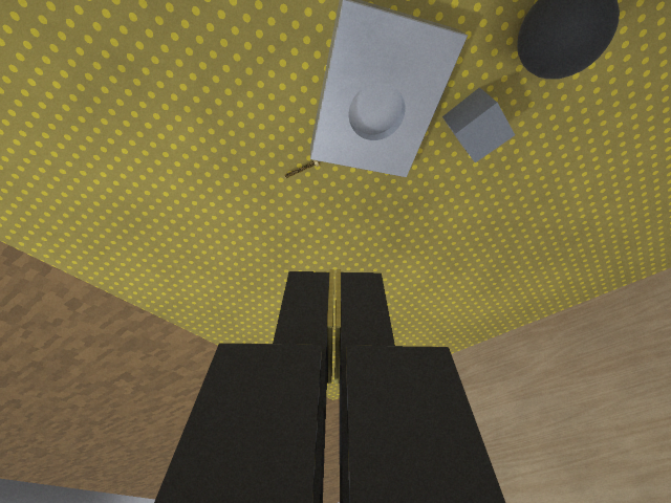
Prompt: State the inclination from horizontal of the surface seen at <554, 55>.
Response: 39 deg

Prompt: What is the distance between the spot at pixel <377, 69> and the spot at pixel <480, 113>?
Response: 6.1 cm

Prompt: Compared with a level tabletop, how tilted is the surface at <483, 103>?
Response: 90 deg

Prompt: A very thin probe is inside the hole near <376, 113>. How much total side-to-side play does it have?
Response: 3.1 cm

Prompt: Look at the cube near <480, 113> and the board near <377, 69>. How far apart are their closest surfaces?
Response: 1.3 cm

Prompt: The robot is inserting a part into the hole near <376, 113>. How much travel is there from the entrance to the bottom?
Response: 0.8 cm

